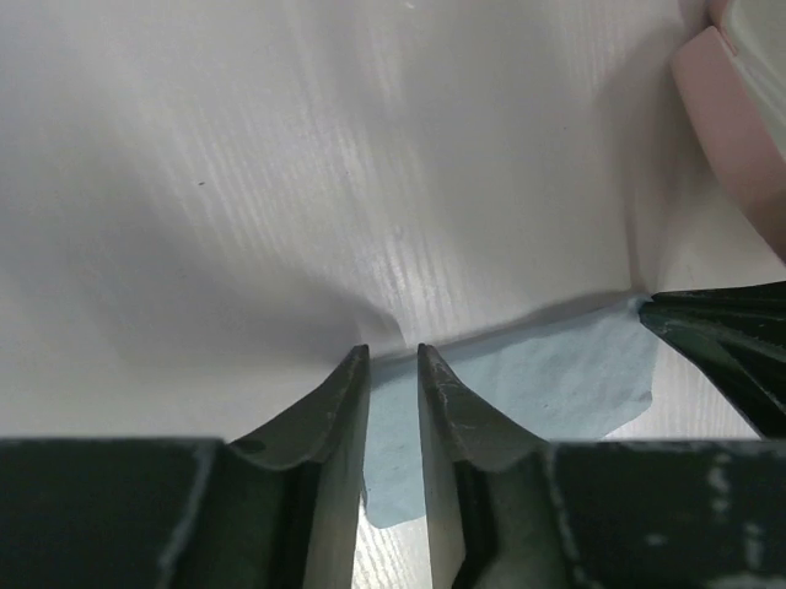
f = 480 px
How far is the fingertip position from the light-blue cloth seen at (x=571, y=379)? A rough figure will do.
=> 0.09 m from the fingertips.
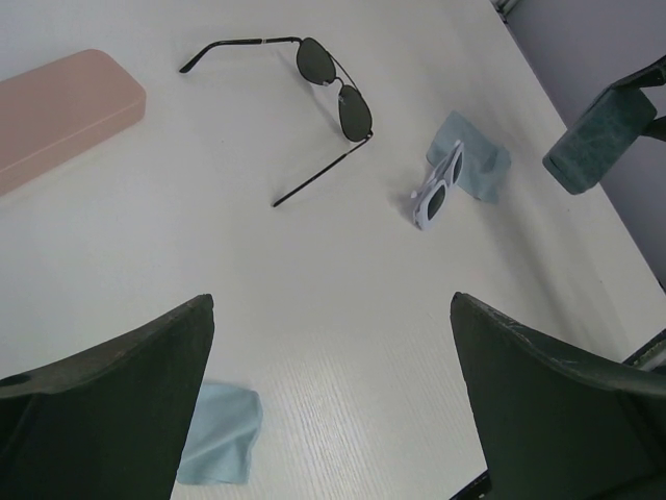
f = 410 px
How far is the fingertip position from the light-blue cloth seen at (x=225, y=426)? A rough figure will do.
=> 0.22 m from the fingertips.
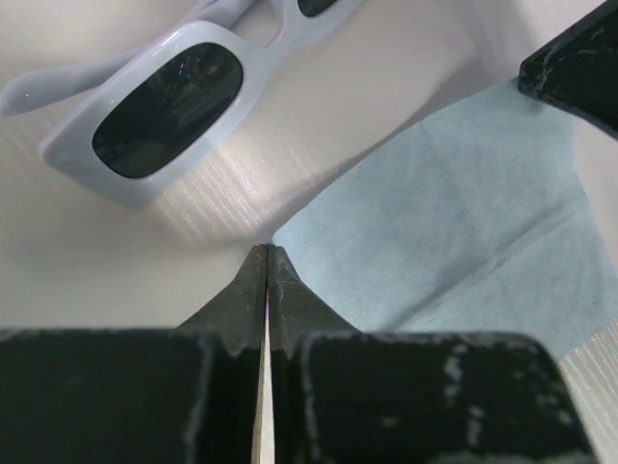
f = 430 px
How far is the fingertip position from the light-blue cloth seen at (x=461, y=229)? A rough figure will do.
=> 0.08 m from the fingertips.
